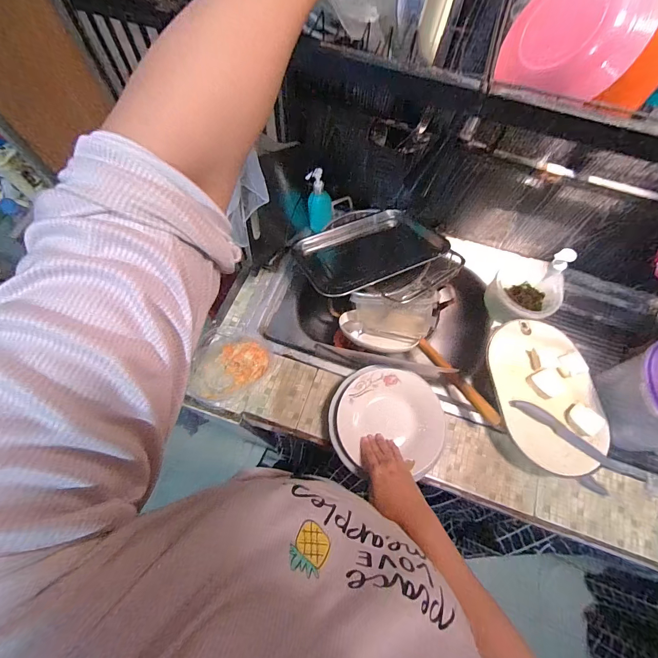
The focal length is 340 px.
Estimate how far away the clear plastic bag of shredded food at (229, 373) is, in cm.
73.4
